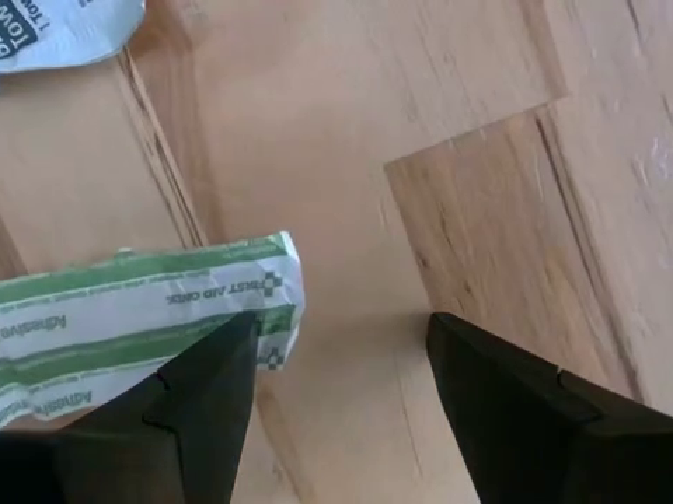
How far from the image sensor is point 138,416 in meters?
0.059

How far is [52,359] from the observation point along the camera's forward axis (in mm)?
99

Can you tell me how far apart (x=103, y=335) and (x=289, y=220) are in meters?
0.050

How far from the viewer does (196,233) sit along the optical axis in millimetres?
101

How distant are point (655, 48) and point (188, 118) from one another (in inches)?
3.95

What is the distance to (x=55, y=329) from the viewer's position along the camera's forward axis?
3.88 inches

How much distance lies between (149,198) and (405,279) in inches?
2.39

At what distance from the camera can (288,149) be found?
0.323 feet

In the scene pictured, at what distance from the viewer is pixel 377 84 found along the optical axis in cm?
9.7

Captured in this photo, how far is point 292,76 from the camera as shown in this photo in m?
0.096

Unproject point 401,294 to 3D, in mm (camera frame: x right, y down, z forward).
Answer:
(15, 10, 106)

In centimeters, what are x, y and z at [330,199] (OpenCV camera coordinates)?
(-0.2, -1.2, 10.1)

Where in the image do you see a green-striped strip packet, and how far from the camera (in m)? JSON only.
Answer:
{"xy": [118, 329], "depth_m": 0.100}

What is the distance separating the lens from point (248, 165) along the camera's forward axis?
0.099 m

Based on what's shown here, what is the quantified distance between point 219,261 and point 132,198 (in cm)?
2.4
